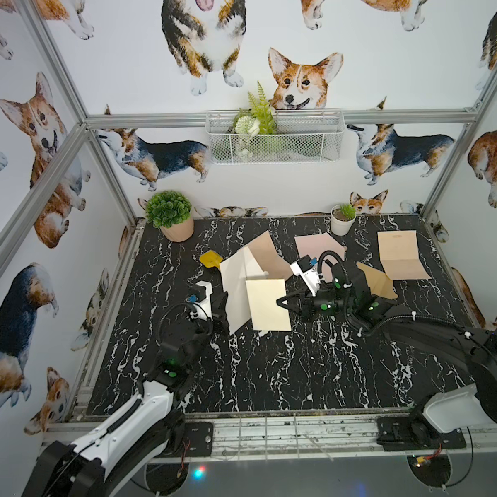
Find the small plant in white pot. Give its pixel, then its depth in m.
(343, 215), 1.131 m
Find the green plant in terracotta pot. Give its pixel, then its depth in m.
(169, 211), 1.036 m
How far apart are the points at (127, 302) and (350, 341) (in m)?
0.71
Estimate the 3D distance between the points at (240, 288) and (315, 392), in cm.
34.1
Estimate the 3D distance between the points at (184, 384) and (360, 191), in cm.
92.2
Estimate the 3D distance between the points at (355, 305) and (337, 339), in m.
0.30
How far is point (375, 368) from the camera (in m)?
0.86
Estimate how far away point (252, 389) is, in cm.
83.1
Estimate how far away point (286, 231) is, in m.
1.20
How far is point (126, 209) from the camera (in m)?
1.20
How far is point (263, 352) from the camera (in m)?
0.90
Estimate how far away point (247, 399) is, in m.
0.81
